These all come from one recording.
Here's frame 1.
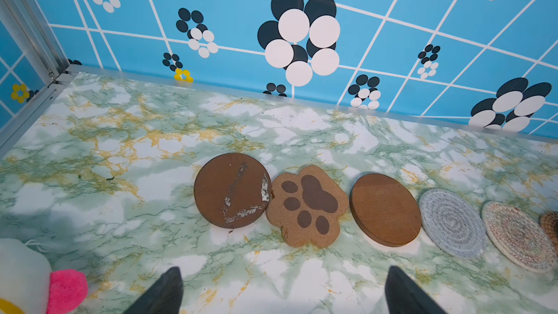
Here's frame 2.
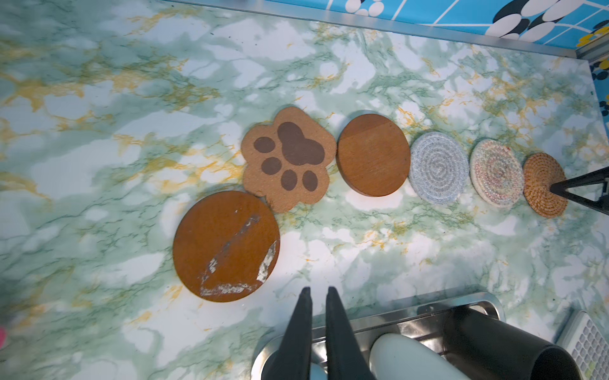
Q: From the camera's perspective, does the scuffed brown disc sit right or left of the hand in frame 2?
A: Left.
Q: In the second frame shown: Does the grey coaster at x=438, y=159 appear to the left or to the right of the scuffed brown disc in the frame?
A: Right.
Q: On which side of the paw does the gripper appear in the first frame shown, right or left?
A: Left.
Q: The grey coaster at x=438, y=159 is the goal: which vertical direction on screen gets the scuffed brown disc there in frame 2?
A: Up.
